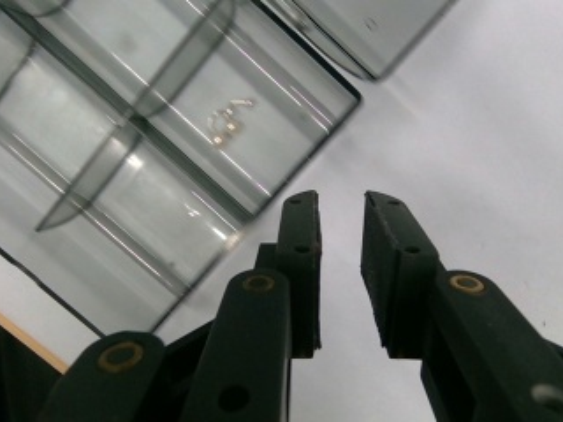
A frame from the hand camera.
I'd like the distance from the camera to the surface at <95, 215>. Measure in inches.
7.1 in.

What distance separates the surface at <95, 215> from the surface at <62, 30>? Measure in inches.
3.1 in.

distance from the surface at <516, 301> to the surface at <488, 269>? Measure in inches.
0.8 in.

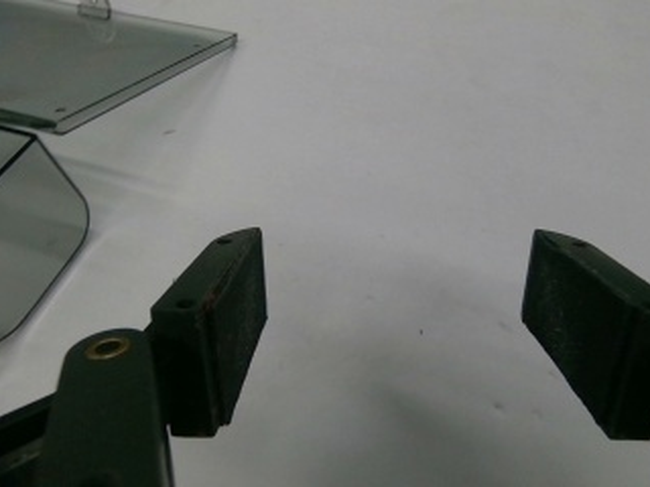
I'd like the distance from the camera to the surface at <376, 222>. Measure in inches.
6.7 in.

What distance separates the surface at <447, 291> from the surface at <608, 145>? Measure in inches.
4.2 in.

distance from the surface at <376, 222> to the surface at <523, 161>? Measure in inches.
2.8 in.

